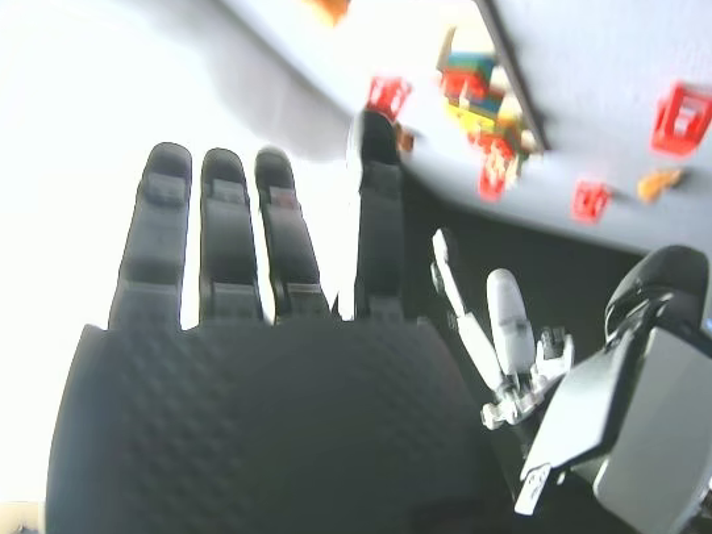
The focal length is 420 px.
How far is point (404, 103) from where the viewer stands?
1.661 ft

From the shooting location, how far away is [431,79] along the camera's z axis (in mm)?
430

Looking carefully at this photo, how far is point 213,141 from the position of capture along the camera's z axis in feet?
1.877

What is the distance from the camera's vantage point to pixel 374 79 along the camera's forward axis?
1.603 feet
